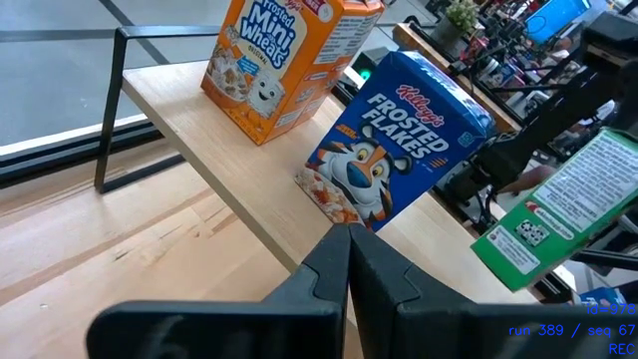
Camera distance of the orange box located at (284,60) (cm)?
21.8 cm
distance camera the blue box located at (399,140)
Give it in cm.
19.8 cm
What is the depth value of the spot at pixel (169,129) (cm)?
22.8 cm
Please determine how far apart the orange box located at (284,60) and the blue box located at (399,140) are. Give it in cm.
9.4 cm
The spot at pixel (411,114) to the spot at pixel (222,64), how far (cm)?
14.8 cm
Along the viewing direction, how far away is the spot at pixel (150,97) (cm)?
23.5 cm
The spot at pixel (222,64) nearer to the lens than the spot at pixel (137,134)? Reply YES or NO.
YES
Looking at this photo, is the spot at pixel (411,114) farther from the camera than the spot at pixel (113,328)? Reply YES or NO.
YES
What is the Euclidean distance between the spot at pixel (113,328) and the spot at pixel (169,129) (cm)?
21.8 cm
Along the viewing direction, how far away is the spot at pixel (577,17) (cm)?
258.5 cm
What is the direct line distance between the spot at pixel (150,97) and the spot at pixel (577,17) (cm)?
346.4 cm
